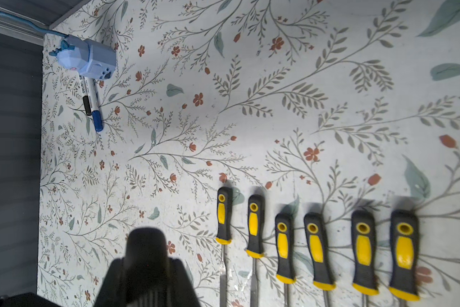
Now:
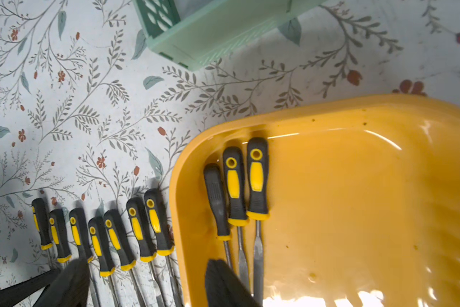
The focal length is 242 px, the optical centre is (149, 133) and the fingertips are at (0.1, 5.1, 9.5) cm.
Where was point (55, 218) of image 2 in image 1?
[226, 196]
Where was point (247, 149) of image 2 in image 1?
out of view
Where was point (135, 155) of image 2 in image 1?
[378, 160]
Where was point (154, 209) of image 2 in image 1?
[409, 237]
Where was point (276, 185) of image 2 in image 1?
out of view
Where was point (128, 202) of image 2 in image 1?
[357, 215]
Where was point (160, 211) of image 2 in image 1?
[416, 242]
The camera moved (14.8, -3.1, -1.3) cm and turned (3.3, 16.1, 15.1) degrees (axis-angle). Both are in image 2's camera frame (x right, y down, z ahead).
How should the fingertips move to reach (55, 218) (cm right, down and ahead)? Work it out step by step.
Same point in image 1: (226, 196)
Lens distortion: small
Corrected for the turn = (226, 196) rotated by (-3.3, -16.1, -15.1) degrees = (172, 194)
Disparity in x = 172 - 55 = 117 px
Pixels from centre = 172 - 149 = 23 px
Depth = (focal length * move right - pixels from centre * move ahead) / disparity = (242 * 14.8 - 23 * (-1.3)) / 117 = (3581.6 - (-29.9)) / 117 = 3611.5 / 117 = 30.9 cm
Right of the camera: about -12.0 cm
Down from the camera: about 10.1 cm
From the fingertips = (right, down, depth) - fingertips = (-12.0, 10.1, 30.9) - (0.1, 5.1, 9.5) = (-12.1, 5.0, 21.4) cm
Between the fingers? no
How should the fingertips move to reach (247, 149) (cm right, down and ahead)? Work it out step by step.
Same point in image 1: out of view, so can't triangulate
Estimated depth: about 19.5 cm
Right of the camera = (x - centre x) * depth / focal length = (247 - 149) * 19.5 / 242 = 7.9 cm
Down from the camera = (y - centre y) * depth / focal length = (149 - 133) * 19.5 / 242 = 1.3 cm
From the fingertips = (right, down, depth) - fingertips = (7.9, 1.3, 19.5) - (0.1, 5.1, 9.5) = (7.8, -3.8, 10.0) cm
Between the fingers? no
